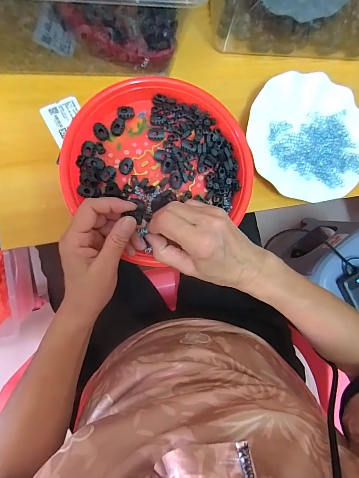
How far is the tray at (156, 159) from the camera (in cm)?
36.9
